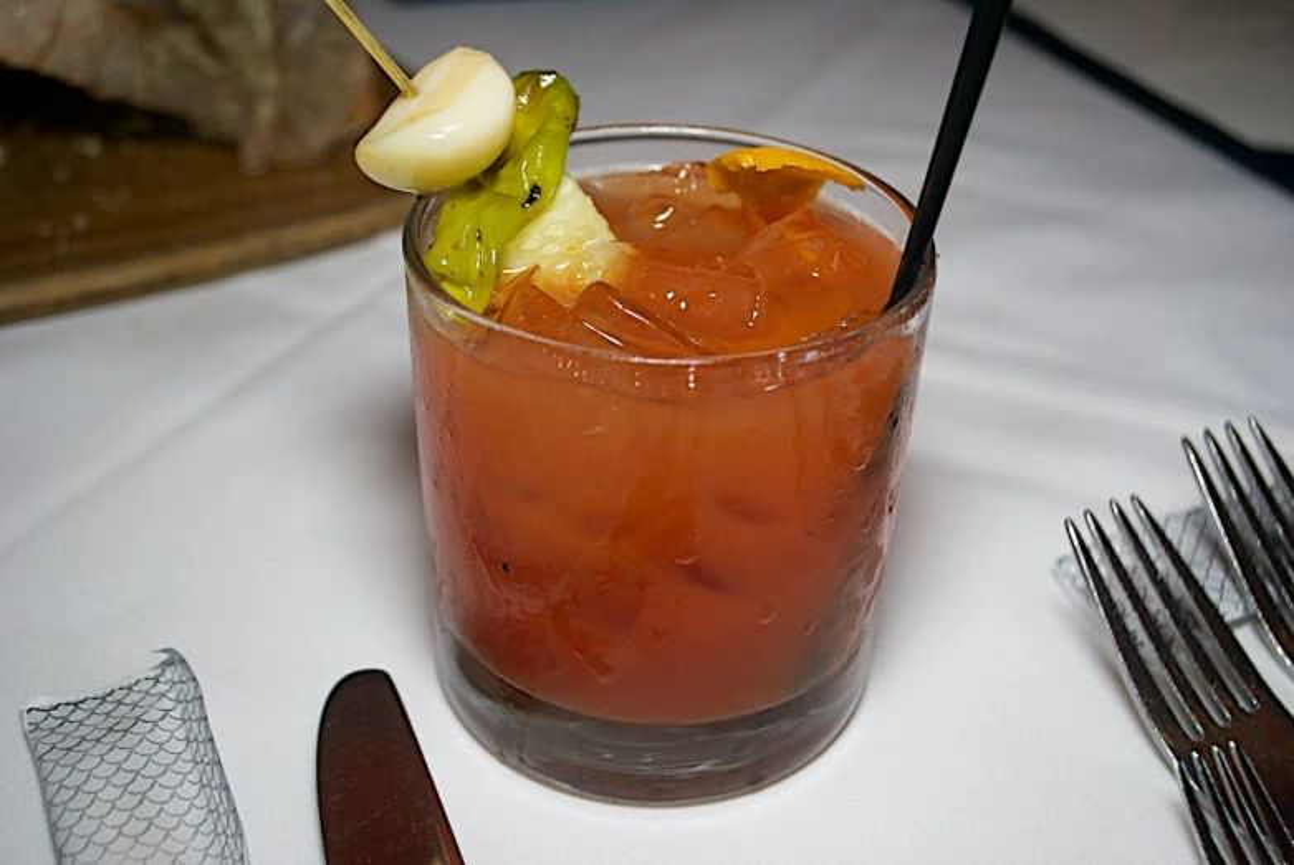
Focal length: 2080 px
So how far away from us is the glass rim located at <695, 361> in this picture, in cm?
about 30.6 centimetres
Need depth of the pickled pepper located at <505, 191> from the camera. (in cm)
about 33.9 centimetres
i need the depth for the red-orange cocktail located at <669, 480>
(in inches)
about 12.4 inches
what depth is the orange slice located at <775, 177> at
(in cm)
about 36.1 centimetres
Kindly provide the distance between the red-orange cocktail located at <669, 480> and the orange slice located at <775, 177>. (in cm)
about 7.1 centimetres
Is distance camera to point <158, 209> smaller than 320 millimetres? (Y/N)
N
